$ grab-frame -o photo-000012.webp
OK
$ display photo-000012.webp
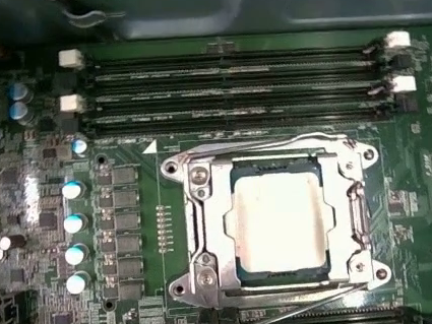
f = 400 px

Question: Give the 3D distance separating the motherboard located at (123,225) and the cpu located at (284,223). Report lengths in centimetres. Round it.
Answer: 7 cm

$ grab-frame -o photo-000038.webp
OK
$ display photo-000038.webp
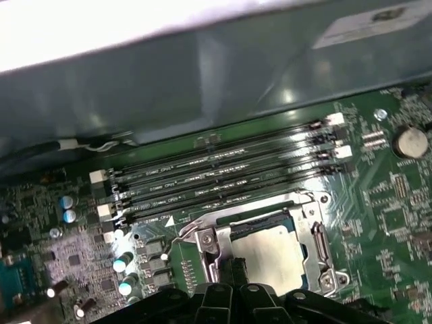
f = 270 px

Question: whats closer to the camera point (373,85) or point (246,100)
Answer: point (246,100)

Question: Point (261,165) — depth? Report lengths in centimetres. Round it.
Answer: 18 cm

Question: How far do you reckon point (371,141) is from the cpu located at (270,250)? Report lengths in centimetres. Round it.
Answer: 10 cm

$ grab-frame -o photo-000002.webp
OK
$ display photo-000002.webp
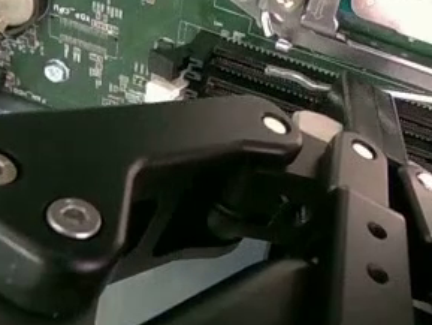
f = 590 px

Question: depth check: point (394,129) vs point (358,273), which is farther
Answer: point (394,129)

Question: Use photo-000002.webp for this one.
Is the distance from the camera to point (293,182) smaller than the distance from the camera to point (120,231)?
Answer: no

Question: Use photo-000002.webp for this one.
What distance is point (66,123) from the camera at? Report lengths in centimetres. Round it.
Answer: 9 cm

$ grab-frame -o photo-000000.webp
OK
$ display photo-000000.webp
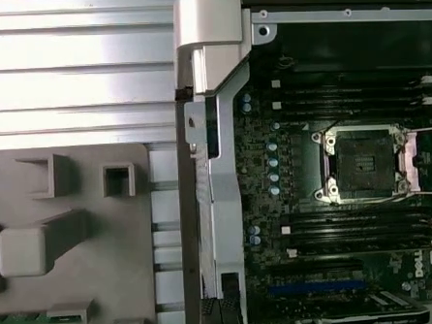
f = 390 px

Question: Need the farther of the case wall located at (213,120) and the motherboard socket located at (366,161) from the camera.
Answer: the motherboard socket

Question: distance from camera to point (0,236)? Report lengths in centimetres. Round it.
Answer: 22 cm

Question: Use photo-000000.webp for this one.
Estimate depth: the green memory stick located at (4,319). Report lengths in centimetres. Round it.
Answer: 34 cm

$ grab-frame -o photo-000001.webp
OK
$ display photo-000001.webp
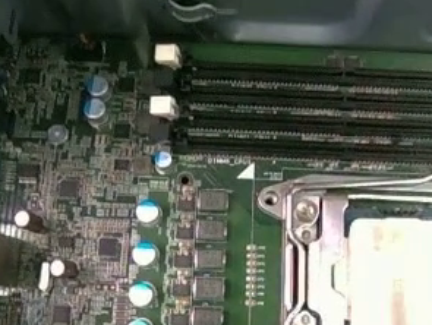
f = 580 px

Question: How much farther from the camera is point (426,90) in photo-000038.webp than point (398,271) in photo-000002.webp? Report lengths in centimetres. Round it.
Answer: 10 cm

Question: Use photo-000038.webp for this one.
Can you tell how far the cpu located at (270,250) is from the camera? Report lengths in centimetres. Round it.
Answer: 17 cm

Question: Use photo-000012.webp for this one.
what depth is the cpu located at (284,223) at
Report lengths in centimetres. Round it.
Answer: 18 cm

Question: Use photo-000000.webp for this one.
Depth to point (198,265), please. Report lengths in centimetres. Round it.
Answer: 36 cm

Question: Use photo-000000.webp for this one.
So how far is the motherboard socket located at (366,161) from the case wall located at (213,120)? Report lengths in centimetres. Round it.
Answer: 21 cm

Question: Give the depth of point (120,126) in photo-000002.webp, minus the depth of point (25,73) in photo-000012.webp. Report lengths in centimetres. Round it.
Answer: -9 cm

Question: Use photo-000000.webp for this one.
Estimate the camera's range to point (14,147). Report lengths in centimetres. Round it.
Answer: 36 cm

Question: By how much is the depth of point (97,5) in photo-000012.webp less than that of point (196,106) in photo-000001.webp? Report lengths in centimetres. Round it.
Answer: 6 cm

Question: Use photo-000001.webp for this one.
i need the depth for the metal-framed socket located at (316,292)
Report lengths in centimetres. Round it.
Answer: 21 cm

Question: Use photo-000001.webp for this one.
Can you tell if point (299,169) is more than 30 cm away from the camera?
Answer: no

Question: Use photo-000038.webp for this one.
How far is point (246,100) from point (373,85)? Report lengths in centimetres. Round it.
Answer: 10 cm

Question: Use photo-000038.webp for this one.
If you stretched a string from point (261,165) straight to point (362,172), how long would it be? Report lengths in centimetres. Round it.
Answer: 7 cm

